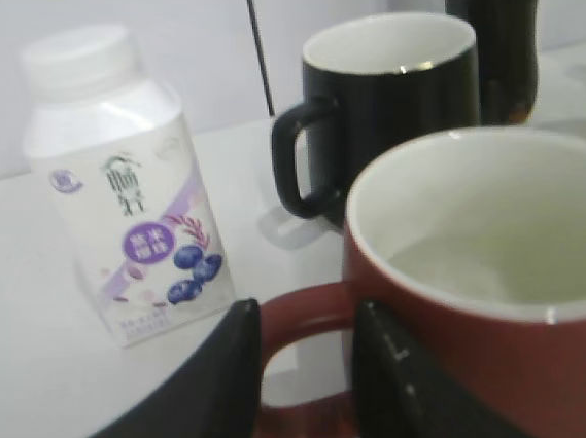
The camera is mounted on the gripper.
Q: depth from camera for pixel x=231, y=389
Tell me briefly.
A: About 82 millimetres from the camera.
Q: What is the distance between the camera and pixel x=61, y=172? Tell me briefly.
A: The depth is 171 millimetres.
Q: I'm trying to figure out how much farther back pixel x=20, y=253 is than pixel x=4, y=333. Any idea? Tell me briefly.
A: 50 millimetres behind.
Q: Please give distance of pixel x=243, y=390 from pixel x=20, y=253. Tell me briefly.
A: About 241 millimetres.
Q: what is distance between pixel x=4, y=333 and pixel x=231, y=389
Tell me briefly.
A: Looks like 199 millimetres.
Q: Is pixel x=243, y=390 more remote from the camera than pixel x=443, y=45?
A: no
